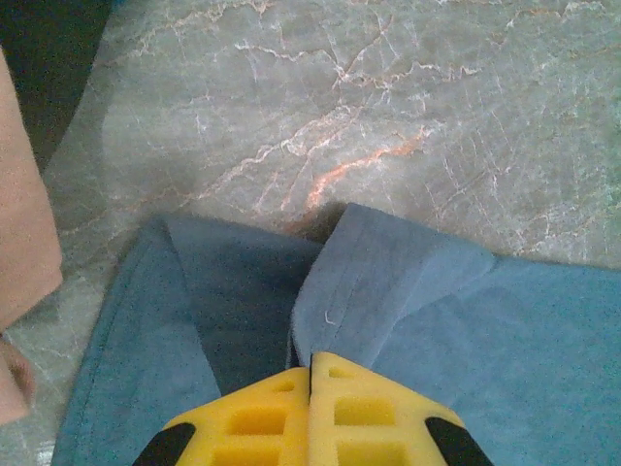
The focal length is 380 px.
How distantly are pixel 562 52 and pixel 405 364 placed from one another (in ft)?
0.765

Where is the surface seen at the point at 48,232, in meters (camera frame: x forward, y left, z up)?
(0.108, 0.074, 0.000)

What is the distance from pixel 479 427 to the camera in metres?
0.265

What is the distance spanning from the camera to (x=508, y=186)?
0.834 ft

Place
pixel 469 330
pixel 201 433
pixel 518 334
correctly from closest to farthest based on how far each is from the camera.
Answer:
pixel 201 433 → pixel 469 330 → pixel 518 334

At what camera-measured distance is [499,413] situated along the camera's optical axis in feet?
0.914

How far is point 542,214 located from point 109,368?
28.7cm

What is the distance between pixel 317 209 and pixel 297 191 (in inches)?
0.60

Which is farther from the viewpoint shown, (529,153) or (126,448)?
(529,153)

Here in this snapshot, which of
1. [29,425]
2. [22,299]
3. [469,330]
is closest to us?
[22,299]

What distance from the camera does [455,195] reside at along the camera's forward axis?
0.240 meters

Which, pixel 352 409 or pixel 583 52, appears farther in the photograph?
pixel 583 52

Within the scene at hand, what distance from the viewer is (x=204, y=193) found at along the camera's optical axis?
18.7cm

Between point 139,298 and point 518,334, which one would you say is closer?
point 139,298

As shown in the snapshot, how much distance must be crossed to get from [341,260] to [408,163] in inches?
2.89

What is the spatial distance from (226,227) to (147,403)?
0.097 m

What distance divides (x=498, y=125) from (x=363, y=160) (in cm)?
10.1

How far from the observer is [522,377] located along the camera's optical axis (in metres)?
0.283

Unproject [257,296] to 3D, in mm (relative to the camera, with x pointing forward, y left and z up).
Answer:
(201, 25, -33)

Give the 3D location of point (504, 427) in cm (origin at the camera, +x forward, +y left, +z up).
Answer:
(28.3, -14.8, -14.5)

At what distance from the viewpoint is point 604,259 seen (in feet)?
0.977

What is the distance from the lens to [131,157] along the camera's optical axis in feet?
0.570

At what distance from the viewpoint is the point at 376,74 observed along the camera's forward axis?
21.0cm
